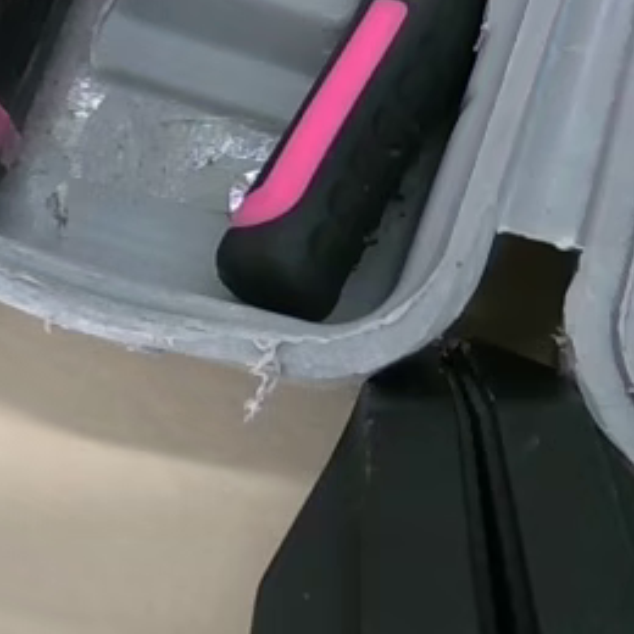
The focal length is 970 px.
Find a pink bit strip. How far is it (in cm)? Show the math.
Pixel: (308, 147)
Edges: (256, 224), (401, 1)
Apparent size = sqrt((401 - 256)**2 + (224 - 1)**2) = 266 px
Physical size ~ 2.7 cm
Distance = focal length * physical size / apparent size = 970 * 2.7 / 266 = 9.8 cm
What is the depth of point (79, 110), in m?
0.108
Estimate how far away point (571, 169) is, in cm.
8.8
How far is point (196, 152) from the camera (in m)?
0.107
